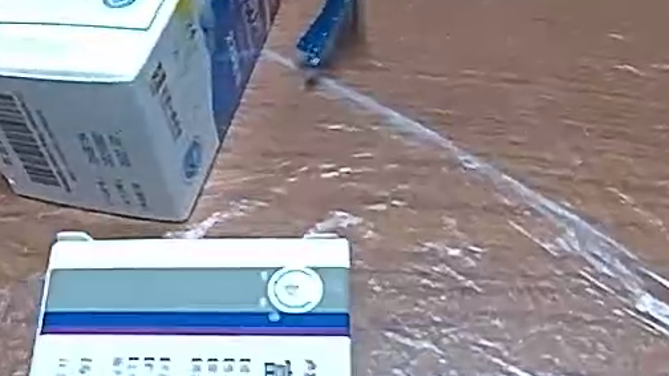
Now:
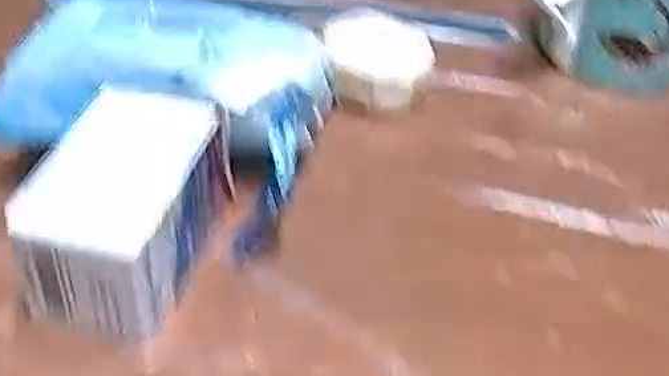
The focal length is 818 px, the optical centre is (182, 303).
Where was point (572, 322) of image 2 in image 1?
out of view
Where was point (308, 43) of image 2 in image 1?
out of view
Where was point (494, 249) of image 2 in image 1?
[668, 35]
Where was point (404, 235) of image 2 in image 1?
[542, 20]
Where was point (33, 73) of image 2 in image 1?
out of view
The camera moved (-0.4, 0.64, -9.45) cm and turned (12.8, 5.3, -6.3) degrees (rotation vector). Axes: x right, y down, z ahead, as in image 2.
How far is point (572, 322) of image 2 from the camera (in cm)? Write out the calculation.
Match in image 1: out of view, so can't triangulate
Depth ≈ 26.7 cm
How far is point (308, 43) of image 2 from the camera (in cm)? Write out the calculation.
Match in image 1: out of view, so can't triangulate
Depth ≈ 32.5 cm
